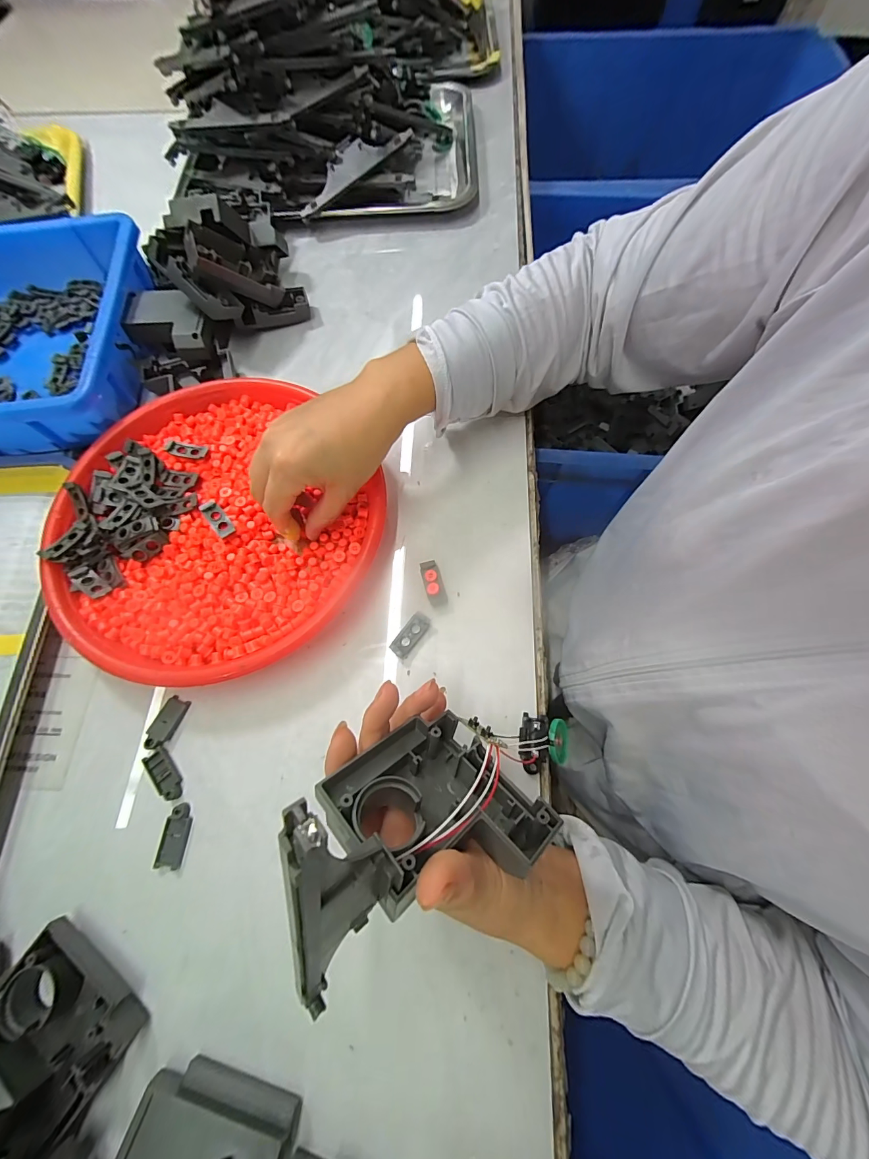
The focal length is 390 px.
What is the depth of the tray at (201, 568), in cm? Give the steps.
Edges: (43, 533), (384, 533)
Actual span ≈ 26.9 cm
Span in the image = 384 - 43 = 341 px
Depth = focal length × actual span / span in the image = 390 × 26.9 / 341 = 30.8 cm
